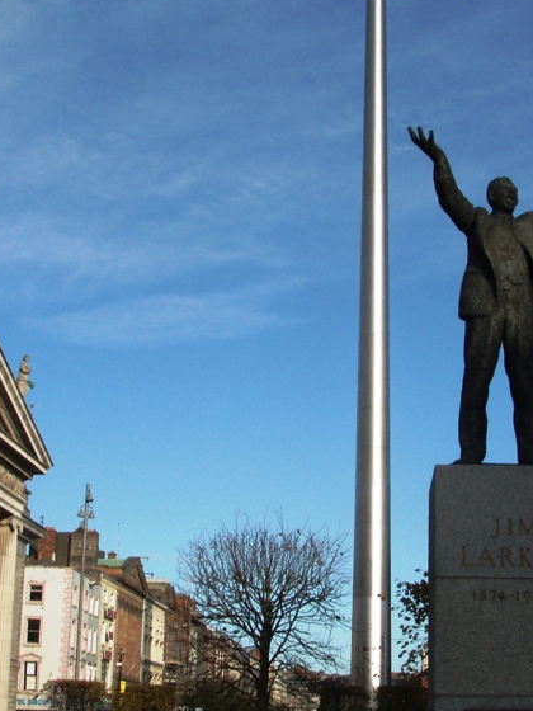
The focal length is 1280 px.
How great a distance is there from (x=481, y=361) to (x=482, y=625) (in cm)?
247

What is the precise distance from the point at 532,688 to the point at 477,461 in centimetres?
210

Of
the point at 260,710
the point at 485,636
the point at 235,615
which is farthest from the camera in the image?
the point at 235,615

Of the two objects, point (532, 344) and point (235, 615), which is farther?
point (235, 615)

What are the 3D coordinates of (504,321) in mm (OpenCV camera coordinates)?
(2144, -303, 11445)

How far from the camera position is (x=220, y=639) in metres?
45.9

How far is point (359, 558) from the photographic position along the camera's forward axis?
5803 centimetres

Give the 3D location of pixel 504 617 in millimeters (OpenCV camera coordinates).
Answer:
(1888, 2081, 10055)

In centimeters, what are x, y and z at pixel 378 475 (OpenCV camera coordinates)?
(514, 548, 5823)

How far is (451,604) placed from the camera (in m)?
10.1

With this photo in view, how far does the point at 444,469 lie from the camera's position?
10.4 metres

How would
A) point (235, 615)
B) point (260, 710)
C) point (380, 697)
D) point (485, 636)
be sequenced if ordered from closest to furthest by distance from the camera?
point (485, 636)
point (260, 710)
point (235, 615)
point (380, 697)

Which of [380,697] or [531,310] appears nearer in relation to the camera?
[531,310]

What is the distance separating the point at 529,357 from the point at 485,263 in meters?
0.95

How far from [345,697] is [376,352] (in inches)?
611

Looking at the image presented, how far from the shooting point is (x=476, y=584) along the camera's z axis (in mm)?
10138

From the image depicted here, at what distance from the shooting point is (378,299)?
5837 centimetres

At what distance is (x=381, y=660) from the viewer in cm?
5925

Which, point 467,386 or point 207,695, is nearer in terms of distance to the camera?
point 467,386

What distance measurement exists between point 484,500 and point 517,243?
102 inches

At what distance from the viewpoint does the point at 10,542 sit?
2408 inches

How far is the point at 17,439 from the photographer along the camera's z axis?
57721 mm

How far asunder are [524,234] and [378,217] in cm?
4781
